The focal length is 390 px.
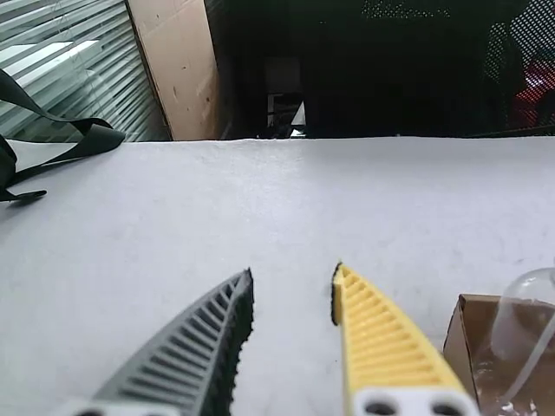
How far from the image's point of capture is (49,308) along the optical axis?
29.4 cm

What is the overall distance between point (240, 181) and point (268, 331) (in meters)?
0.183

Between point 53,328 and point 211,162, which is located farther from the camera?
point 211,162

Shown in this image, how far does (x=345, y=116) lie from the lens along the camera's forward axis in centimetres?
57.7

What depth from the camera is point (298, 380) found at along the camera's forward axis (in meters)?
0.234

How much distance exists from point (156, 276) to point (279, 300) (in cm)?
10.3

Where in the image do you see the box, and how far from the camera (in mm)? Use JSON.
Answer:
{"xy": [473, 334], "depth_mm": 205}

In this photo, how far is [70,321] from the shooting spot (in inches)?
11.15

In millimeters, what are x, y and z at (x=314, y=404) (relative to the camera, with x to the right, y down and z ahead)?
(21, 111, 222)

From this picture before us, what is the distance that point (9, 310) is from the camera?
0.296 meters

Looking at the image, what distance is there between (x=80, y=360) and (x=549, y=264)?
0.331m

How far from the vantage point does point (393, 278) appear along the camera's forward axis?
0.938ft

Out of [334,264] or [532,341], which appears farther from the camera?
[334,264]

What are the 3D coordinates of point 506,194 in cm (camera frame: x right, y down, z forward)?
(19.9, -1.2, 34.1)

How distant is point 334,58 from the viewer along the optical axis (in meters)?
0.521

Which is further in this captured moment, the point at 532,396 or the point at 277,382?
the point at 277,382

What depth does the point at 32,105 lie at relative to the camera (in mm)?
484

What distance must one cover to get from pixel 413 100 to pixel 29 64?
1.919ft
